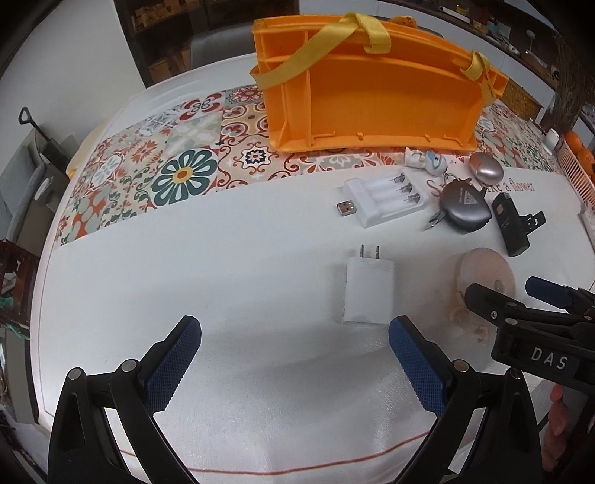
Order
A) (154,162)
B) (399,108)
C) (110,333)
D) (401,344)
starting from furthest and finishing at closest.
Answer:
(154,162), (399,108), (110,333), (401,344)

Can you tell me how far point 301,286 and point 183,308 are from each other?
3.97 inches

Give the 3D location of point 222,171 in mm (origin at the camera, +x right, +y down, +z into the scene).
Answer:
(-83, -93, 239)

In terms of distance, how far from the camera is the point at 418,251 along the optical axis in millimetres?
182

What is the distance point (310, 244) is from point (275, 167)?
10.1 cm

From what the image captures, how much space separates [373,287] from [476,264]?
0.096 metres

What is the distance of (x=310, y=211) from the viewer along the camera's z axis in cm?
20.6

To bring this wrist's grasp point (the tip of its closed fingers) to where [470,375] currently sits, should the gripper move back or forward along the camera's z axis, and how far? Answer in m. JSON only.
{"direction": "back", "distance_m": 0.075}

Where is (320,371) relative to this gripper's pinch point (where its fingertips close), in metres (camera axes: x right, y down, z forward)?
(0.018, 0.049, 0.016)

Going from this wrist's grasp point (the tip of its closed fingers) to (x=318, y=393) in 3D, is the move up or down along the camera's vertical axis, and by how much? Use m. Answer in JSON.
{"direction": "down", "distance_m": 0.064}

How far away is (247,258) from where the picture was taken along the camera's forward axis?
0.189 m

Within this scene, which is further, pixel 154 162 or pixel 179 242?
pixel 154 162

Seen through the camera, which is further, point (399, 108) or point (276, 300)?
point (399, 108)

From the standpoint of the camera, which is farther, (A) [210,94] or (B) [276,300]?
(A) [210,94]

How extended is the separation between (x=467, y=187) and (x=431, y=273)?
4.03 inches

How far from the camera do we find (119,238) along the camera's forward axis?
21.0 centimetres

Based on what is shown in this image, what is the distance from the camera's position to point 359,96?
18.2 cm

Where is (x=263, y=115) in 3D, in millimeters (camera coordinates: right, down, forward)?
(-47, -202, 289)

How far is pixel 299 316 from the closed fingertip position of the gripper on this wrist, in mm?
37

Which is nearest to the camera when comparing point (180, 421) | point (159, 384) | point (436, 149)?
point (159, 384)

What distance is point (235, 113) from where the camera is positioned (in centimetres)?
29.7

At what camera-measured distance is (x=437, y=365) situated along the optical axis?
0.066 meters

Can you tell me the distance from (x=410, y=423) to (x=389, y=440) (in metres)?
0.021

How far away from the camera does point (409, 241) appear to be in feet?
0.612

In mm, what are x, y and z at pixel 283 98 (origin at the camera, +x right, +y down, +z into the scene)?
(-11, -148, 183)

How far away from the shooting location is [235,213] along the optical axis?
210 mm

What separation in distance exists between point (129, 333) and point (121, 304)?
0.033 m
